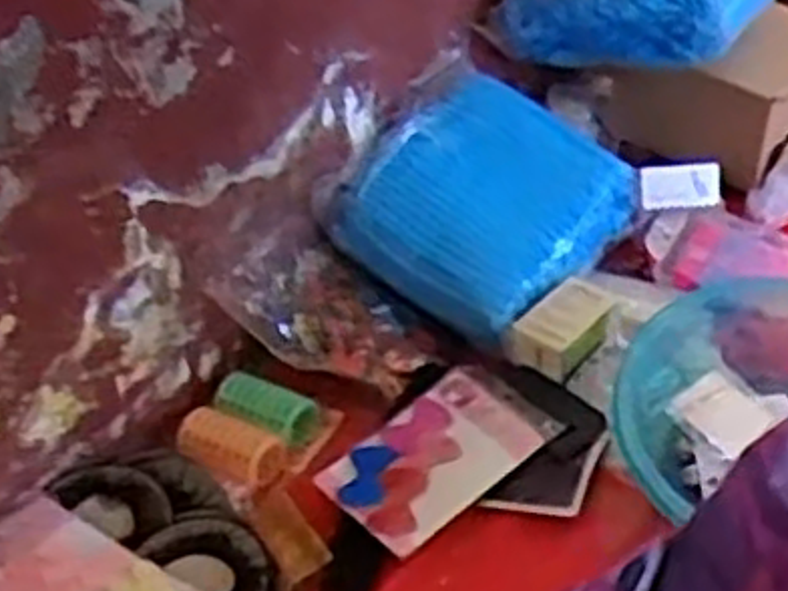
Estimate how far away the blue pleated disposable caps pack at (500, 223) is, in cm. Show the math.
Endpoints: (389, 126), (583, 272)
Physical span ≈ 20.6 cm
Apparent span = √((583 - 389)² + (272 - 126)²) = 243 px
Focal length ≈ 1170 px
Distance = focal length · physical span / apparent span = 1170 · 20.6 / 243 = 99.2 cm
